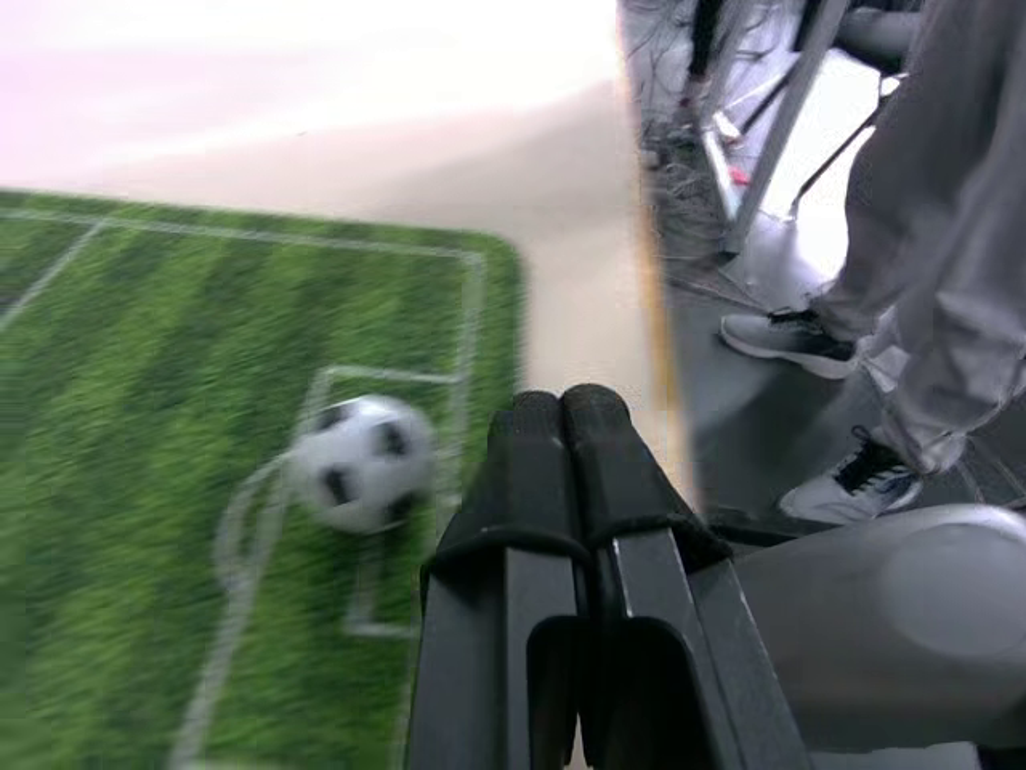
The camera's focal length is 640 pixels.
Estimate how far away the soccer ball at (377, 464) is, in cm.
11.2
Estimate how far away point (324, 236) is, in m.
0.189
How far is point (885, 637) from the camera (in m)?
0.283
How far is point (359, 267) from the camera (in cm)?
17.9
